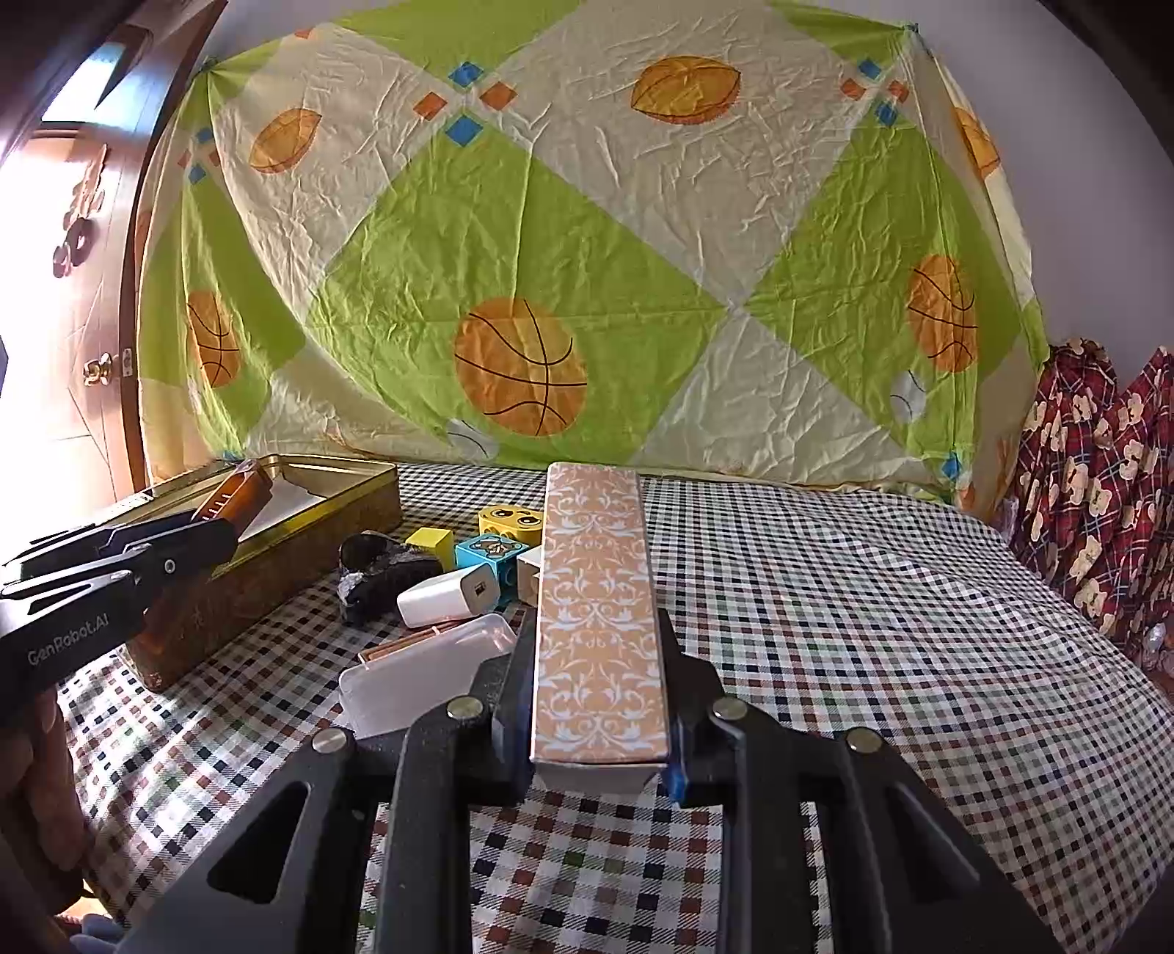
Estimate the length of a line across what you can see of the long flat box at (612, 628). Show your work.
Real span: about 2.5 cm
Endpoints: (537, 625), (660, 630)
Span in the image = sqrt((660 - 537)^2 + (630 - 625)^2) = 123 px
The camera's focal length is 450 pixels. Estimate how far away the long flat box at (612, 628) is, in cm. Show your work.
Distance = focal length * real span / span in the image = 450 * 2.5 / 123 = 9.1 cm
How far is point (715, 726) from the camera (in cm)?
7.3
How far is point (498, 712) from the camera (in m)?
0.077
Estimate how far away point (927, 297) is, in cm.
41.4
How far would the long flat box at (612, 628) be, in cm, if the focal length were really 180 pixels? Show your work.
Distance = focal length * real span / span in the image = 180 * 2.5 / 123 = 3.7 cm
